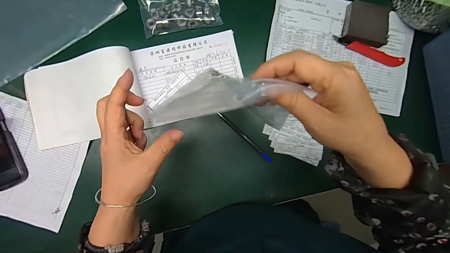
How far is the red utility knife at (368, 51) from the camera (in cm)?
42.5
